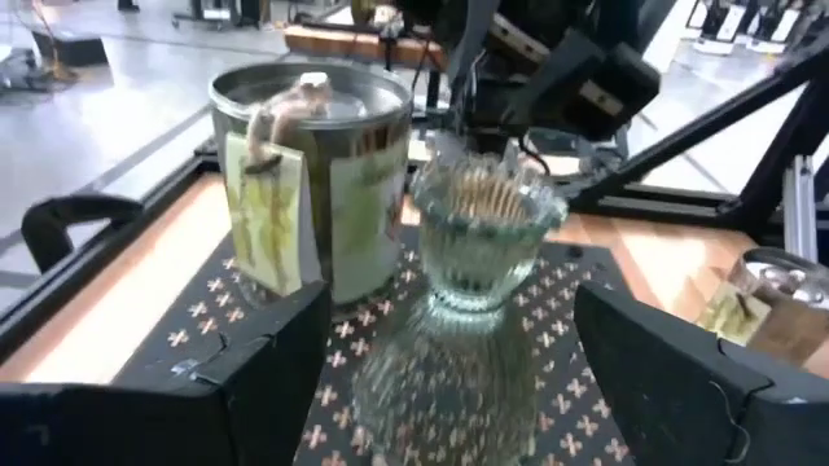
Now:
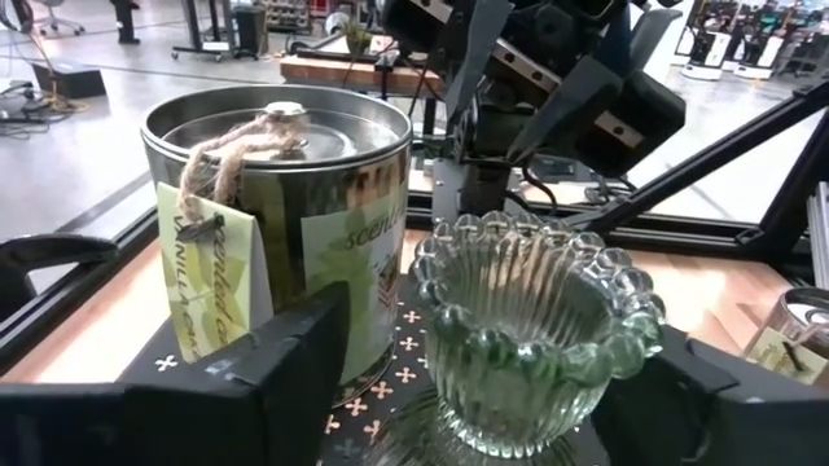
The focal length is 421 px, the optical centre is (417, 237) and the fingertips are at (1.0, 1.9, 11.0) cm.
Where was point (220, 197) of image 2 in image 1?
[275, 144]
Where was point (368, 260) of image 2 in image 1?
[378, 198]
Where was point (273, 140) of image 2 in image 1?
[307, 104]
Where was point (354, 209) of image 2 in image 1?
[368, 157]
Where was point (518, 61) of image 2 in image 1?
[512, 35]
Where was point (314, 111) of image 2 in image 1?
[335, 82]
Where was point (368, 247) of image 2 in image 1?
[378, 188]
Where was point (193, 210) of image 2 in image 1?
[256, 157]
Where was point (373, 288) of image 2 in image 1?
[382, 219]
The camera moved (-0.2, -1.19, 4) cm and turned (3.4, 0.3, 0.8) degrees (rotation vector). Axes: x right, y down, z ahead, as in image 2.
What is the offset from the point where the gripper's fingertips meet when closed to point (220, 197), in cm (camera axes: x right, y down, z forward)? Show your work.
In image 1: (275, 144)
Lens distortion: small
With the camera's turn undone = (275, 144) rotated by (-3.4, -0.3, -0.8) degrees = (273, 172)
Shift in x = 273 - 220 = 53 px
Pixels from centre = 273 - 417 = -144 px
Depth = (focal length * move right - pixels from centre * move ahead) / shift = (421 * (-0.2) - (-144) * 4) / 53 = (-84.2 - (-576)) / 53 = 491.8 / 53 = 9.3 cm
Right of the camera = (x - centre x) * depth / focal length = (220 - 417) * 9.3 / 421 = -4.4 cm
Down from the camera = (y - centre y) * depth / focal length = (197 - 237) * 9.3 / 421 = -0.9 cm
Offset = (right, down, depth) - fingertips = (-4.4, -0.9, 9.3) - (1.0, 1.9, 11.0) = (-5.4, -2.8, -1.7) cm
If I closed now, would that point be between the fingertips? no
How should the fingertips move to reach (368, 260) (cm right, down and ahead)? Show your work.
In image 1: (378, 198)
Lens distortion: small
With the camera's turn undone = (378, 198) rotated by (-3.4, -0.3, -0.8) degrees = (376, 224)
Shift in y = 224 - 260 = -36 px
Pixels from centre = 224 - 237 = -13 px
Depth = (focal length * move down - pixels from centre * move ahead) / shift = (421 * (-1.19) - (-13) * 4) / (-36) = (-500.99 - (-52)) / (-36) = -448.99 / (-36) = 12.5 cm
Right of the camera = (x - centre x) * depth / focal length = (368 - 417) * 12.5 / 421 = -1.5 cm
Down from the camera = (y - centre y) * depth / focal length = (260 - 237) * 12.5 / 421 = 0.7 cm
Offset = (right, down, depth) - fingertips = (-1.5, 0.7, 12.5) - (1.0, 1.9, 11.0) = (-2.5, -1.2, 1.5) cm
If I closed now, would that point be between the fingertips? no
